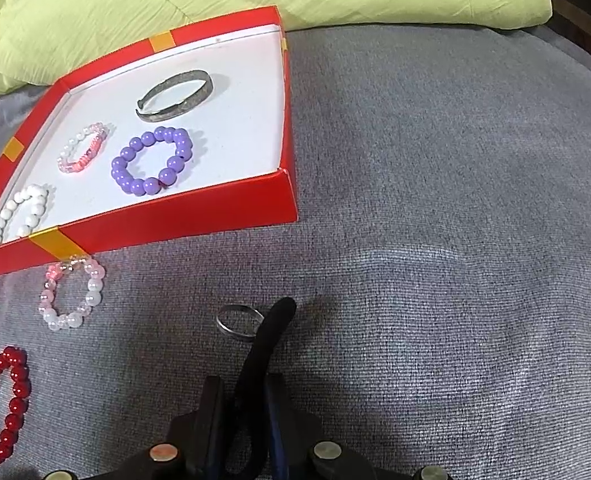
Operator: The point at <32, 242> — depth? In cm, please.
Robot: 15.1 centimetres
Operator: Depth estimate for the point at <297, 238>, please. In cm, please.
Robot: 15.3 centimetres
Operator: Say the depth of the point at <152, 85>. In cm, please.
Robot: 27.6 centimetres
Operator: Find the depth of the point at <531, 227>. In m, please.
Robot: 0.143 metres
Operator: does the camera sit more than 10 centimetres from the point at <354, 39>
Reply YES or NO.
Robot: YES
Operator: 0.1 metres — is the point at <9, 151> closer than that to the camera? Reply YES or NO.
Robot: NO
